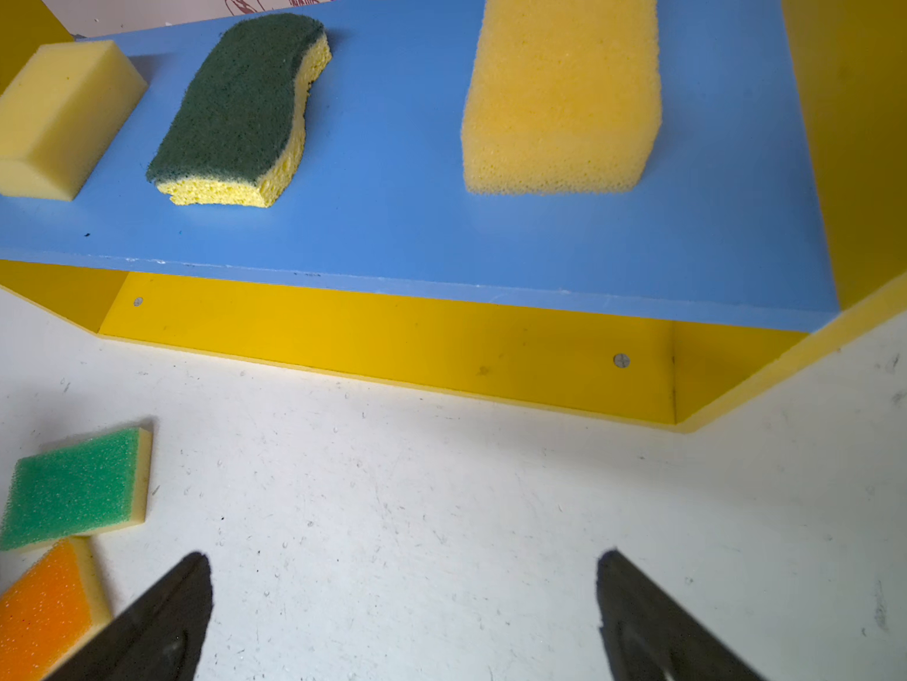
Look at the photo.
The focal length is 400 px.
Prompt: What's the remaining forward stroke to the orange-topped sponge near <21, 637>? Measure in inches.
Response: I'd say 3.9 in.

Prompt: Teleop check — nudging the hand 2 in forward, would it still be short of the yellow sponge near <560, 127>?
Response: Yes.

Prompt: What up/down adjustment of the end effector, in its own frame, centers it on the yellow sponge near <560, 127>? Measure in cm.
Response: The gripper's vertical error to the yellow sponge near <560, 127>, expressed in its own frame, is 8.9 cm up.

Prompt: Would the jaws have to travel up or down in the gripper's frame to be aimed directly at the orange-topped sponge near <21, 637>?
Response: It's down in the gripper's frame.

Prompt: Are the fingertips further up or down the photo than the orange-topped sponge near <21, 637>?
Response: The fingertips are further up in the photo.

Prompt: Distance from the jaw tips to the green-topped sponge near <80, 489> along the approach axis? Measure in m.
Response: About 0.169 m along the axis.

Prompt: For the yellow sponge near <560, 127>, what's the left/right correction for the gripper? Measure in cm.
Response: That's 5.8 cm to the right.

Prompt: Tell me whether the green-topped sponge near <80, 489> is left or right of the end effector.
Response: Hmm, left.

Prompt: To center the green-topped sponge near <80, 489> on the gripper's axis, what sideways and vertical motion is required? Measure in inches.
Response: It's 9.9 in to the left and 5.7 in down.

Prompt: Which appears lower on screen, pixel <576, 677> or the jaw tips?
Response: In the 2D image, pixel <576, 677> appears lower than the jaw tips.

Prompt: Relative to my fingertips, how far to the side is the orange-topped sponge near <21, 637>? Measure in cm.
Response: 26.3 cm to the left.

